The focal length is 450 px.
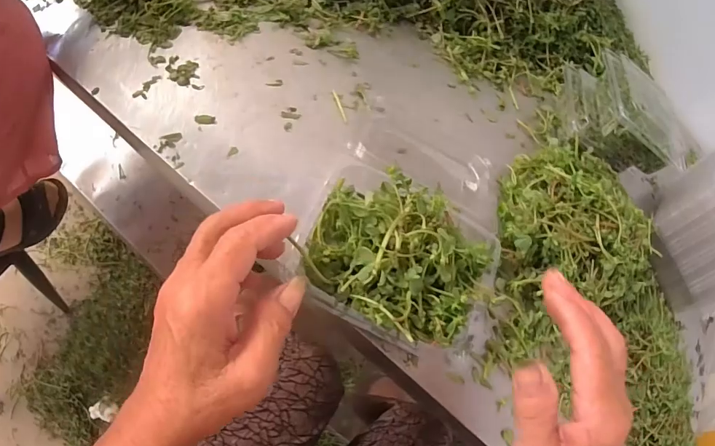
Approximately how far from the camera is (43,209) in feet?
1.800

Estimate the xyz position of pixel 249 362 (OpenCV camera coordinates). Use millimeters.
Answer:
(-51, 66, 201)

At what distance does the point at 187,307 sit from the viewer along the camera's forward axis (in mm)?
190

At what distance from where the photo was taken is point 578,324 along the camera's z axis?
0.663 ft

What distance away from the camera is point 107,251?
3.085 ft

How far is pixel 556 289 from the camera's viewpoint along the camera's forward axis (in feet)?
0.725

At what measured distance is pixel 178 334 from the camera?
0.188 meters

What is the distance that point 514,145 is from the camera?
1.476 feet

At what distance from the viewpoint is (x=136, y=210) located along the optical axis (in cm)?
86.5

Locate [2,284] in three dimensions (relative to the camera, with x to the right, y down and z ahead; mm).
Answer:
(-845, 111, 818)

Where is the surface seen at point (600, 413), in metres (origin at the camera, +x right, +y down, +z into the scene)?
(0.120, 0.086, 0.179)

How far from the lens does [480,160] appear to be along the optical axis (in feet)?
1.330
